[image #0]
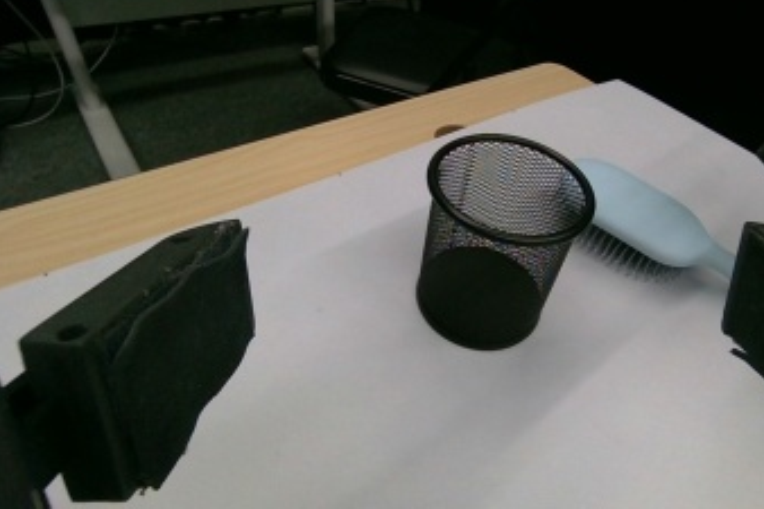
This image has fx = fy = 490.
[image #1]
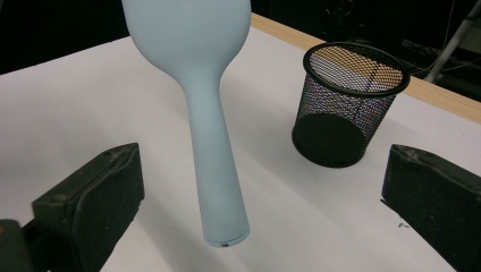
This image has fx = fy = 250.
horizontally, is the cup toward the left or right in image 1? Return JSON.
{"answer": "right"}

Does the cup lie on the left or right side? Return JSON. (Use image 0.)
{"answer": "right"}

